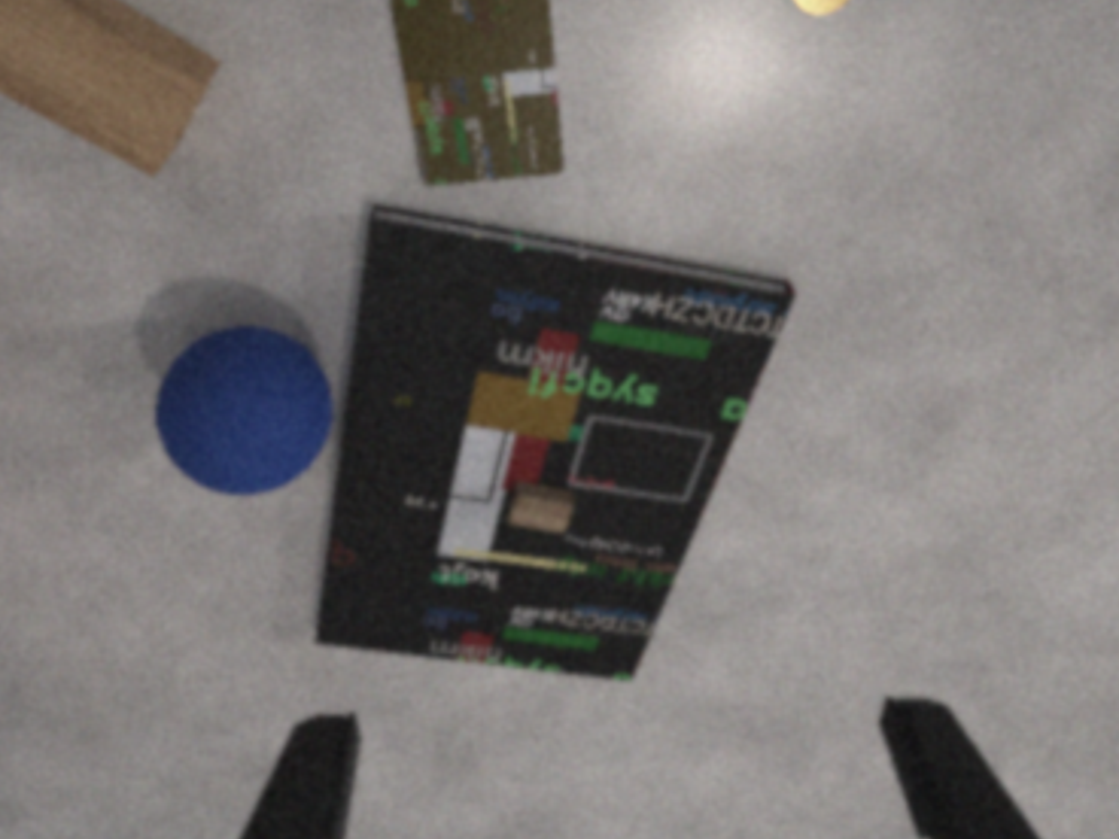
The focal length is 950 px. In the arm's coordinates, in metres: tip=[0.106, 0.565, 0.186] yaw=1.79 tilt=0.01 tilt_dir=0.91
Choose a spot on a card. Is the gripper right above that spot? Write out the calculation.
Card: at (475, 56)
Where the gripper would land: (556, 67)
Offset right in the picture ~ -0.028 m
Offset up in the picture ~ 0.005 m
Picture right, in the arm's axes = (cos(yaw), sin(yaw)) = (cos(1.79), sin(1.79)) = (-0.217, 0.976)
Picture up, in the arm's axes = (-sin(yaw), cos(yaw)) = (-0.976, -0.217)
Move = offset right * picture right + offset up * picture up = -0.028 * (-0.217, 0.976) + 0.005 * (-0.976, -0.217) = (0.001, -0.028) m
Target = tip + move = (0.106, 0.565) + (0.001, -0.028) = (0.107, 0.537) m
Distance to move = sqrt(0.001**2 + (-0.028)**2) = 0.028 m
Lined up (within 0.02 m)? 0.028 >= 0.02, so no
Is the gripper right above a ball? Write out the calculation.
Ball: at (244, 411)
Where the gripper would land: (556, 67)
Offset right in the picture ~ -0.116 m
Offset up in the picture ~ -0.102 m
Picture right, in the arm's axes = (cos(yaw), sin(yaw)) = (cos(1.79), sin(1.79)) = (-0.217, 0.976)
Picture up, in the arm's axes = (-sin(yaw), cos(yaw)) = (-0.976, -0.217)
Move = offset right * picture right + offset up * picture up = -0.116 * (-0.217, 0.976) + (-0.102) * (-0.976, -0.217) = (0.125, -0.091) m
Target = tip + move = (0.106, 0.565) + (0.125, -0.091) = (0.231, 0.474) m
Distance to move = sqrt(0.125**2 + (-0.091)**2) = 0.155 m
Lined up (within 0.02 m)? 0.155 >= 0.02, so no
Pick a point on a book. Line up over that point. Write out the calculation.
Book: at (542, 405)
Where the gripper would land: (556, 67)
Offset right in the picture ~ -0.009 m
Offset up in the picture ~ -0.141 m
Picture right, in the arm's axes = (cos(yaw), sin(yaw)) = (cos(1.79), sin(1.79)) = (-0.217, 0.976)
Picture up, in the arm's axes = (-sin(yaw), cos(yaw)) = (-0.976, -0.217)
Move = offset right * picture right + offset up * picture up = -0.009 * (-0.217, 0.976) + (-0.141) * (-0.976, -0.217) = (0.140, 0.022) m
Target = tip + move = (0.106, 0.565) + (0.140, 0.022) = (0.246, 0.587) m
Distance to move = sqrt(0.140**2 + 0.022**2) = 0.142 m
Lined up before the move (within 0.02 m)? 0.142 >= 0.02, so no
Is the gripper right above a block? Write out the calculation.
Block: at (10, 16)
Where the gripper would land: (556, 67)
Offset right in the picture ~ -0.172 m
Offset up in the picture ~ 0.030 m
Picture right, in the arm's axes = (cos(yaw), sin(yaw)) = (cos(1.79), sin(1.79)) = (-0.217, 0.976)
Picture up, in the arm's axes = (-sin(yaw), cos(yaw)) = (-0.976, -0.217)
Move = offset right * picture right + offset up * picture up = -0.172 * (-0.217, 0.976) + 0.030 * (-0.976, -0.217) = (0.008, -0.174) m
Target = tip + move = (0.106, 0.565) + (0.008, -0.174) = (0.114, 0.391) m
Distance to move = sqrt(0.008**2 + (-0.174)**2) = 0.174 m
Lined up (within 0.02 m)? 0.174 >= 0.02, so no
